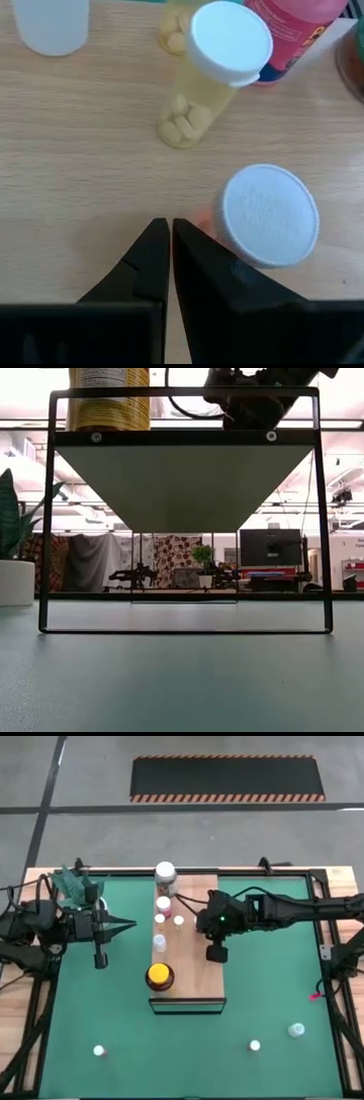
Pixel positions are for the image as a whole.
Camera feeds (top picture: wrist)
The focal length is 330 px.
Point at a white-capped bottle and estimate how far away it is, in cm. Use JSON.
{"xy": [268, 215], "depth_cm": 8.1}
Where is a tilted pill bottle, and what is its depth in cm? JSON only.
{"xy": [214, 70], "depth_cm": 9.6}
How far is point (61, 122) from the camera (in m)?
0.14
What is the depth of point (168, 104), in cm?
13.8
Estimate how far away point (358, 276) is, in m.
0.15
